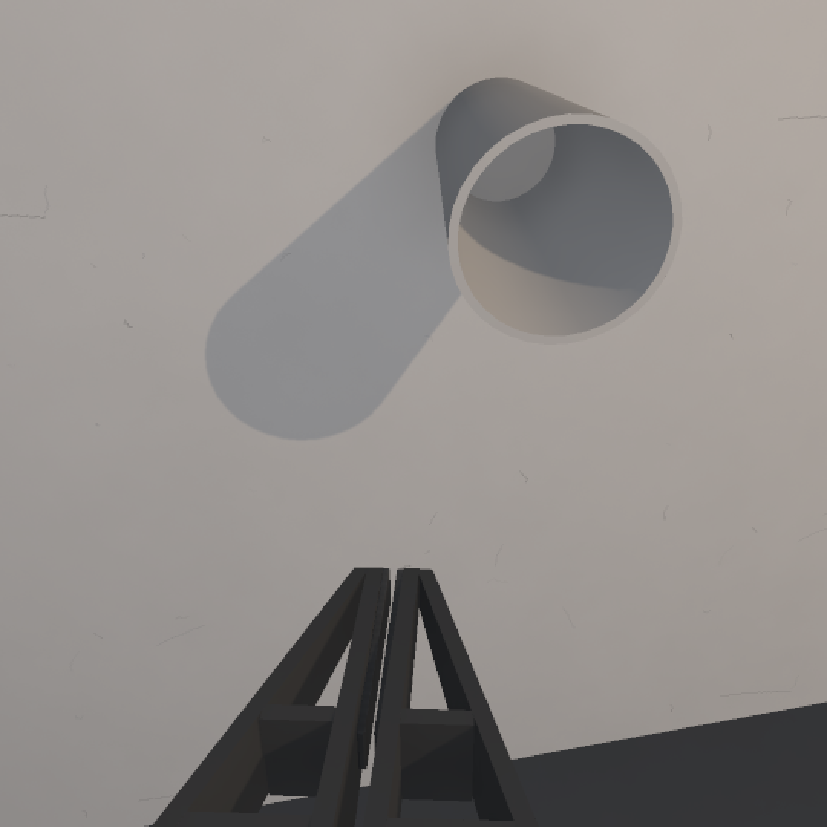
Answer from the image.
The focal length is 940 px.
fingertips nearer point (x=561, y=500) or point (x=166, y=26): Point (x=166, y=26).
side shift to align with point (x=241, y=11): Left by 8.2 cm.
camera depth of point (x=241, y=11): 35.0 cm.
